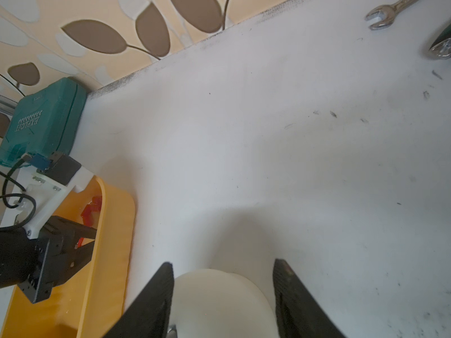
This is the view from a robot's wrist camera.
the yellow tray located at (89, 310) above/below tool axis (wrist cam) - 146 mm down
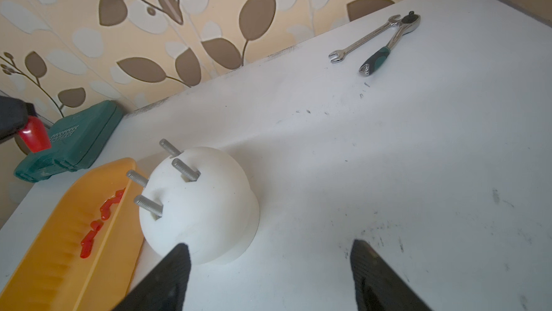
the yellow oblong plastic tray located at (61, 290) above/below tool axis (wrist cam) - 266 mm down
